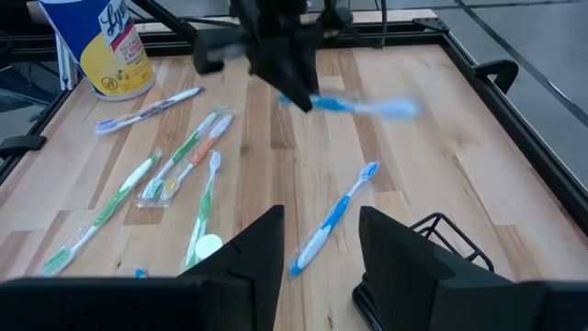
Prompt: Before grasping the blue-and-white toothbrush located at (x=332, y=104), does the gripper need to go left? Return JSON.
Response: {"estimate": false}

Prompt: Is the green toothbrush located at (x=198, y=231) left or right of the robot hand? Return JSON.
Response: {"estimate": "left"}

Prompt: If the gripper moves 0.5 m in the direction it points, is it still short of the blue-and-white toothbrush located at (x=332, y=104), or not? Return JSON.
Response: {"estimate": false}

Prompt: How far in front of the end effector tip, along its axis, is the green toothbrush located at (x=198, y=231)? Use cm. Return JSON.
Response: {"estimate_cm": 20.2}

